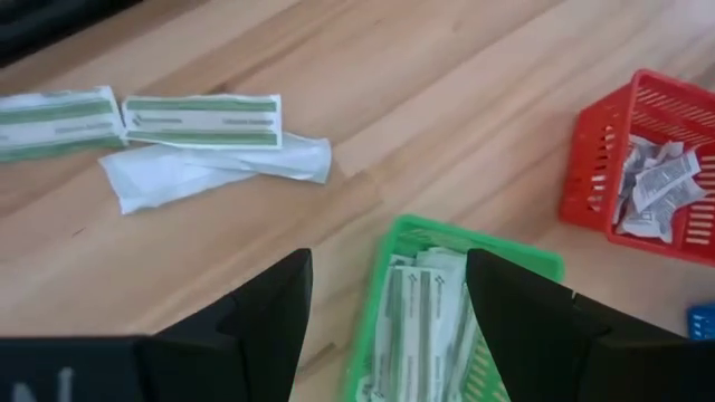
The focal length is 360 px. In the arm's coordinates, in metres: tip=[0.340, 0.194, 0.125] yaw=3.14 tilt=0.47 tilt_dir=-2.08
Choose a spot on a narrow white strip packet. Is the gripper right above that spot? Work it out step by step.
Narrow white strip packet: pixel (212, 122)
Spot straight below the gripper: (329, 244)
Error right in the image: about -0.070 m
Error up in the image: about 0.072 m
Image right, in the arm's axes = (cos(yaw), sin(yaw)) = (cos(3.14), sin(3.14)) = (-1.000, 0.002)
Image up, in the arm's axes = (-sin(yaw), cos(yaw)) = (-0.002, -1.000)
Move = error right * image right + error up * image up = -0.070 * (-1.000, 0.002) + 0.072 * (-0.002, -1.000) = (0.070, -0.072) m
Target = tip + move = (0.340, 0.194) + (0.070, -0.072) = (0.410, 0.122) m
Distance to move = sqrt(0.070^2 + (-0.072)^2) = 0.100 m
Lined up (within 0.02 m)? 0.100 >= 0.02, so no
